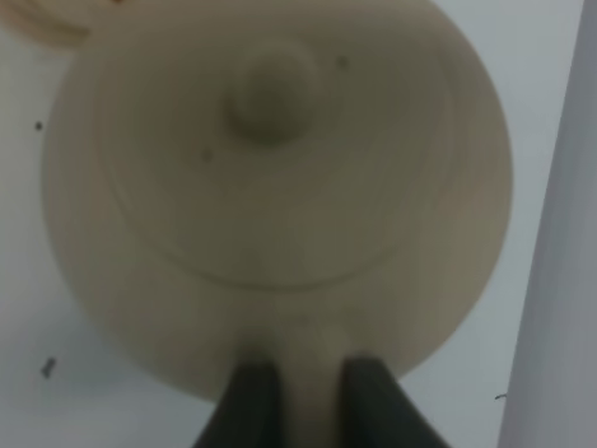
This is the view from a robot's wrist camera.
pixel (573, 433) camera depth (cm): 44.8
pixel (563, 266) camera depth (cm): 44.7
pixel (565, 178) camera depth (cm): 44.3
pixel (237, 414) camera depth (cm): 9.8
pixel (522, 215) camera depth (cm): 41.6
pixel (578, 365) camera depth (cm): 44.4
